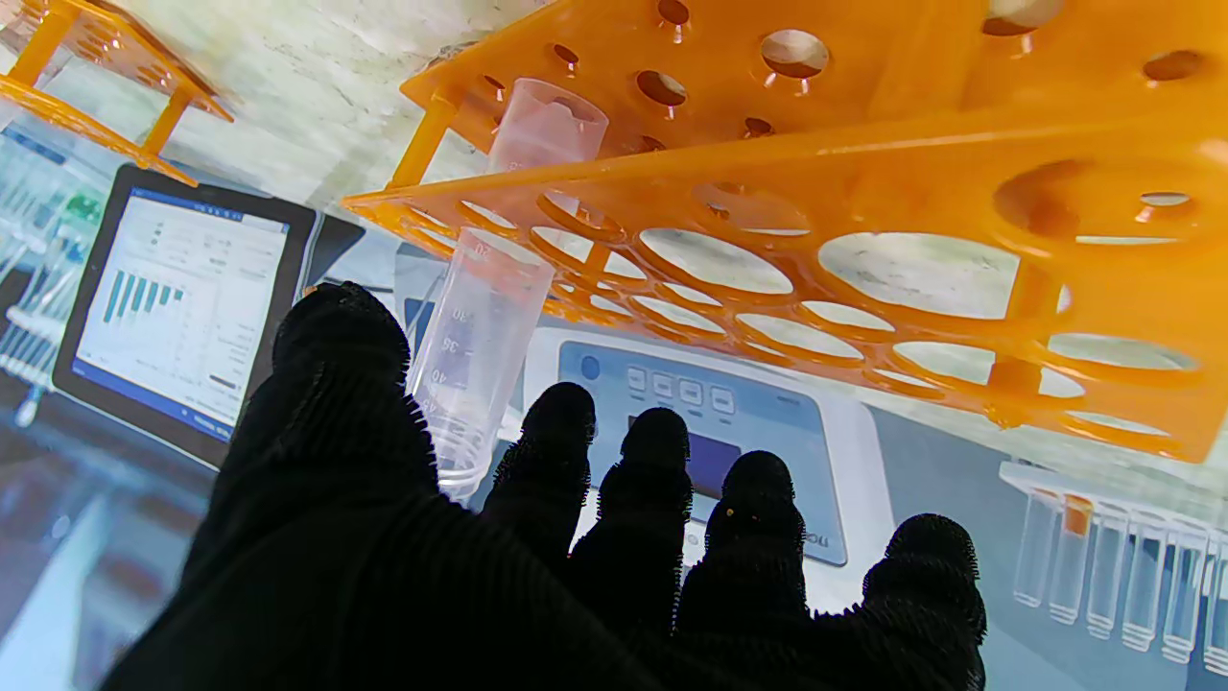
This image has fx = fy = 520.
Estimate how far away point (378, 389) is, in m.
0.077
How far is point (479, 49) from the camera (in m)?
0.139
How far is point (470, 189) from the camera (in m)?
0.110
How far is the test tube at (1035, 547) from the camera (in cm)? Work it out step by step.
True size: about 12.2 cm
Edge pixels: (1026, 605), (1045, 490)
Apparent size = sqrt((1045 - 1026)^2 + (605 - 490)^2) = 117 px
Distance = focal length * true size / apparent size = 520 * 12.2 / 117 = 54.2 cm
